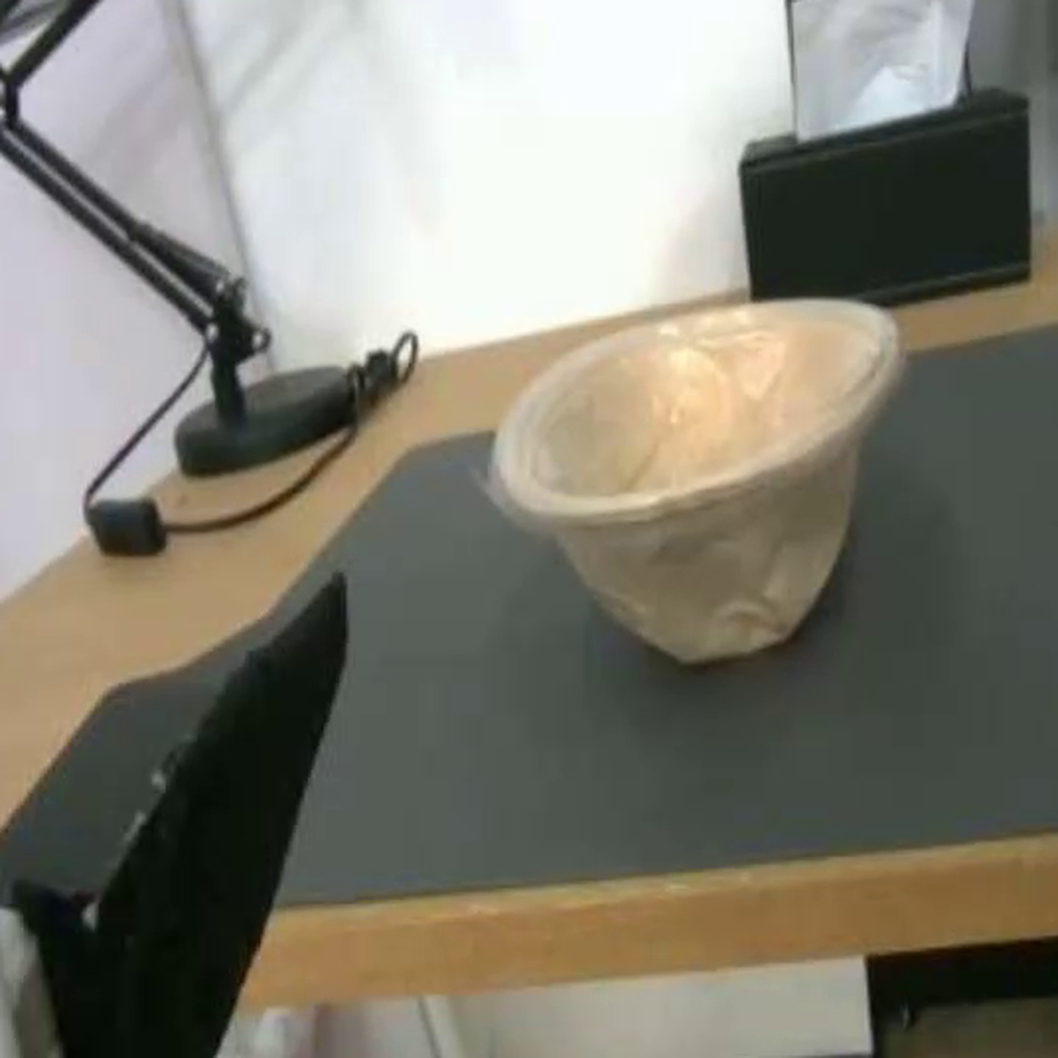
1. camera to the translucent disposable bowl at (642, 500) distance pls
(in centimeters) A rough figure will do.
28 centimeters
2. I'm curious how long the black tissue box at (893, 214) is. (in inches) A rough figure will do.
8 inches
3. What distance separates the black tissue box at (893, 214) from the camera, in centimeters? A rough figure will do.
67 centimeters
